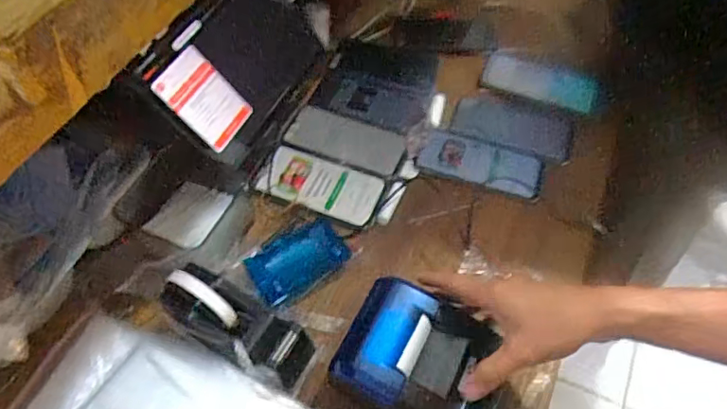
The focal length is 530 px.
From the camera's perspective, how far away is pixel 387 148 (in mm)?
714

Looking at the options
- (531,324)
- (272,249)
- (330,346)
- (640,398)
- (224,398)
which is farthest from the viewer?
(640,398)

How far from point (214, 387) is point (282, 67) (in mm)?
475

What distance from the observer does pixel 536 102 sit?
765 millimetres

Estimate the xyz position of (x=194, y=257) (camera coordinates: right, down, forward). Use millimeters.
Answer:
(-176, 56, 555)

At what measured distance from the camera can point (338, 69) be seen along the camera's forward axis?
78.4 cm

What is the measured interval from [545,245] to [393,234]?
18.7 centimetres

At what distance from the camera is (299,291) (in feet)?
1.974

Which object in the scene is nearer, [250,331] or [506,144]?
[250,331]

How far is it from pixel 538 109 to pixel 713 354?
441 mm

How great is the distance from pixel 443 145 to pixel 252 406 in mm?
401

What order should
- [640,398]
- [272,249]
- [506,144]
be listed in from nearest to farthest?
[272,249] < [506,144] < [640,398]

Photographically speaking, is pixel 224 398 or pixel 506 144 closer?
pixel 224 398

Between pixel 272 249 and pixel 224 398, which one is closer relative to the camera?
pixel 224 398

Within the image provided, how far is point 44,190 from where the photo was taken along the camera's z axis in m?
0.551

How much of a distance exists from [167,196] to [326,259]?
204 millimetres

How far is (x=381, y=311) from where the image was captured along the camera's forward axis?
0.508 metres

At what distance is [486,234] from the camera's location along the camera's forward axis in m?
0.653

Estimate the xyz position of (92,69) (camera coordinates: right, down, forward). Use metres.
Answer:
(-0.157, -0.078, 0.308)

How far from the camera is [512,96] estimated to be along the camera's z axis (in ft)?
2.527

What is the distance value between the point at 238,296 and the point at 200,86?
24.9 cm

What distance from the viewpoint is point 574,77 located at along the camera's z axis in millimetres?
780

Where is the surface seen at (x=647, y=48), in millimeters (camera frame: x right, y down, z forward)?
(341, -187, 641)
